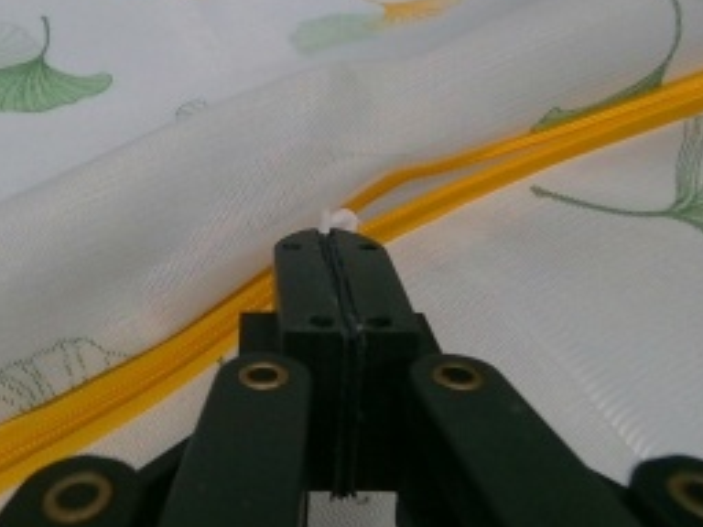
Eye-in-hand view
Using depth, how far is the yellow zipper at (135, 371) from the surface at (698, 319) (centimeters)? 14.7cm
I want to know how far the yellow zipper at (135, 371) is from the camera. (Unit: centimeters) 10.7cm
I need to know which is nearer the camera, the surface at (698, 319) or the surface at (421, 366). the surface at (421, 366)
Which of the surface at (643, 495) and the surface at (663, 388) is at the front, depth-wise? the surface at (643, 495)
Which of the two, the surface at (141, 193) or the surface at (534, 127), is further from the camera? the surface at (534, 127)
